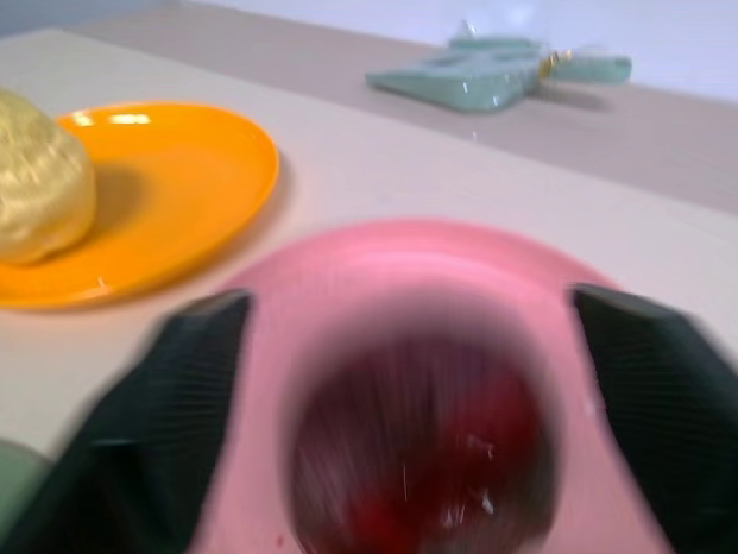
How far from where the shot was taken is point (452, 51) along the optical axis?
424 millimetres

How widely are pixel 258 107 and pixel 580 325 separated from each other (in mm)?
356

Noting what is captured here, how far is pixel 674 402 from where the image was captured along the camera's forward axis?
6.9cm

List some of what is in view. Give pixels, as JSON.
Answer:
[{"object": "red ball", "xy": [421, 449]}]

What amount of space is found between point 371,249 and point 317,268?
2.8cm

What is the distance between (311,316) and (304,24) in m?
0.51

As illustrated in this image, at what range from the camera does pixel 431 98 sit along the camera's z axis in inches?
15.13

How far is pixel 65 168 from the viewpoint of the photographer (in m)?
0.22

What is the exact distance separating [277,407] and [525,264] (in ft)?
0.40

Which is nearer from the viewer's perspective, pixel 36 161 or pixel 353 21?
pixel 36 161

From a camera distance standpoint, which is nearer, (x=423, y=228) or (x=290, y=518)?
(x=290, y=518)

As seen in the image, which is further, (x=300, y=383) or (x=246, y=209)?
(x=246, y=209)

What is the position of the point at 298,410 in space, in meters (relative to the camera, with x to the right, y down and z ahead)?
(-0.025, 0.049, 0.170)

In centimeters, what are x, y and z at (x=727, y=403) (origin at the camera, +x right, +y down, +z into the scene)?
(4.7, 1.7, 6.1)

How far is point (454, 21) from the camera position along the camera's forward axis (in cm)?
47.1

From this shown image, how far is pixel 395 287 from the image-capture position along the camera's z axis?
214 mm

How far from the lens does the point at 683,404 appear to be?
67 mm

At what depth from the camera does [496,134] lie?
1.131ft
